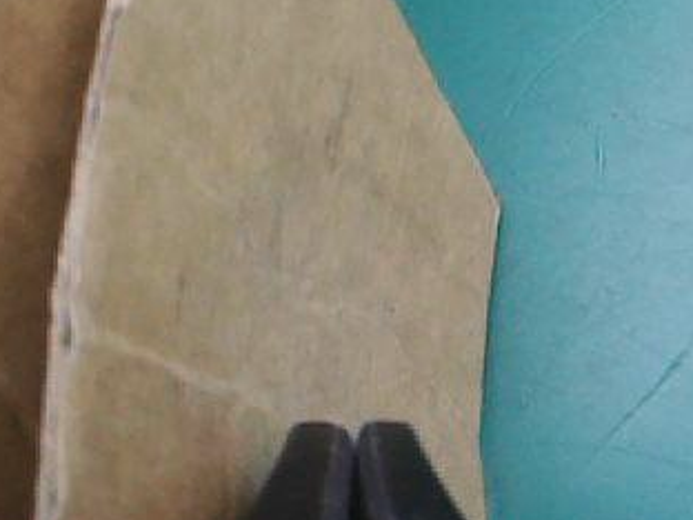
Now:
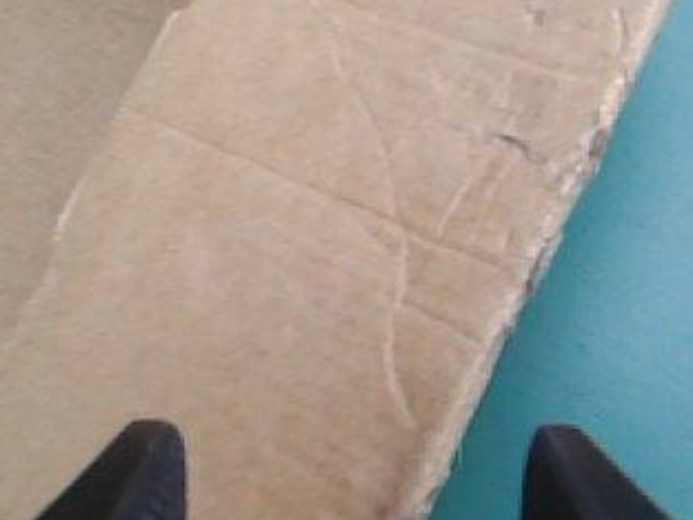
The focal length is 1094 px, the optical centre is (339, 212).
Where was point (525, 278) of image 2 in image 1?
moved
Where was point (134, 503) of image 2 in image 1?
on the gripper
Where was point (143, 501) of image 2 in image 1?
on the gripper
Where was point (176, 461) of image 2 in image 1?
on the gripper
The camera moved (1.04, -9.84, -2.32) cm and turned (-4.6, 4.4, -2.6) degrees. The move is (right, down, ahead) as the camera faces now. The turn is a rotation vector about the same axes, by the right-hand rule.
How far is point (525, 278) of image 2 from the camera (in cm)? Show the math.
Match in image 1: it moved, so can't triangulate
Depth by eye ≈ 19.5 cm
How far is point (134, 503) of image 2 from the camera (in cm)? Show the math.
Match in image 1: it moves with the camera, so can't triangulate
Depth by eye ≈ 9.7 cm
